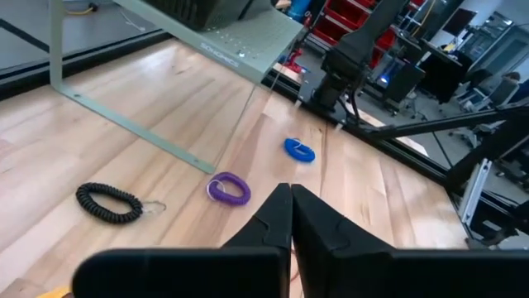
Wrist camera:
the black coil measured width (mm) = 32
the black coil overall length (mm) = 61
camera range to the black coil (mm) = 243
